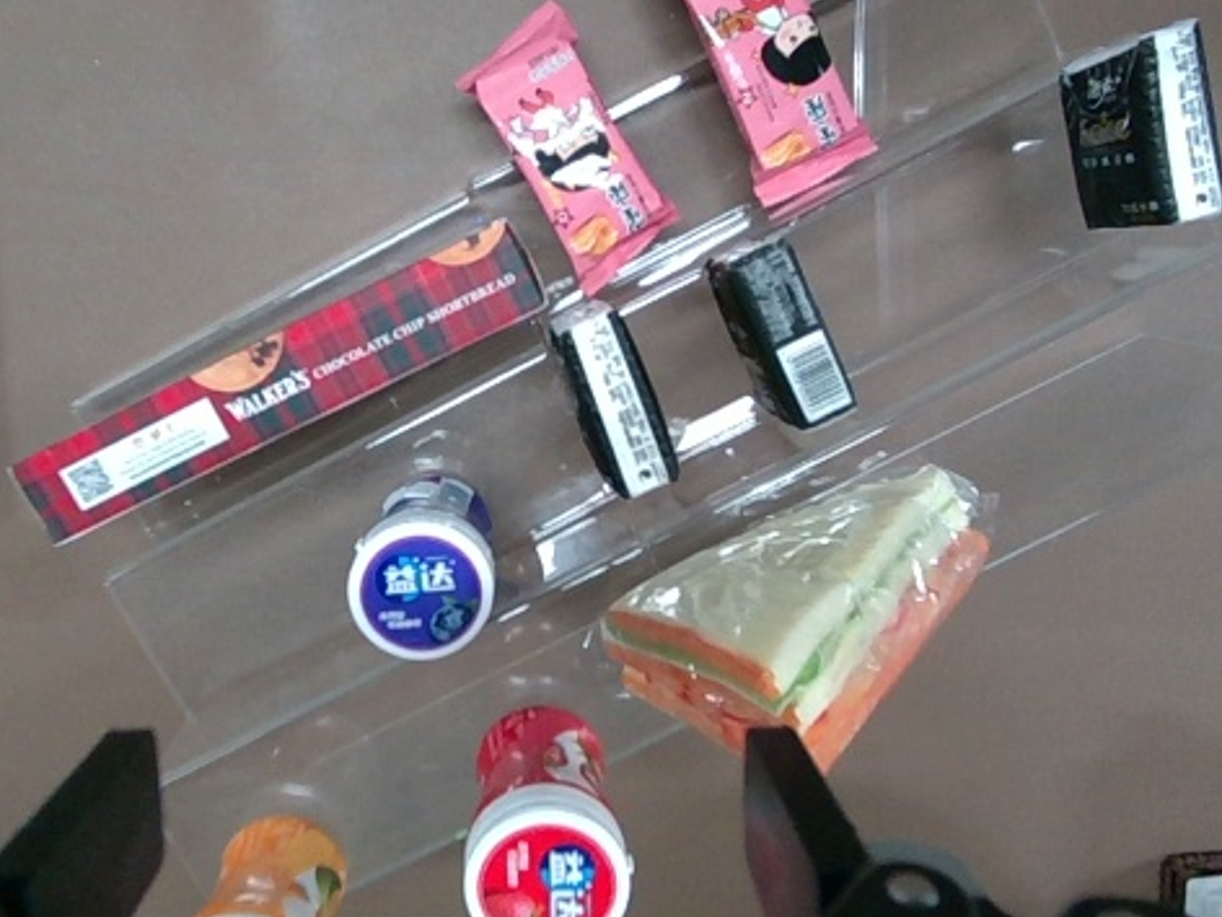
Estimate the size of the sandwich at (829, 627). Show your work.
Real size ≈ 13.8 cm
Edges: (666, 709), (988, 548)
Apparent size = √((988 − 666)² + (709 − 548)²) = 360 px
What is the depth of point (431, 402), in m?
0.515
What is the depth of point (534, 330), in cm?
51.2
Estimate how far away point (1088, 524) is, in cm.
54.9
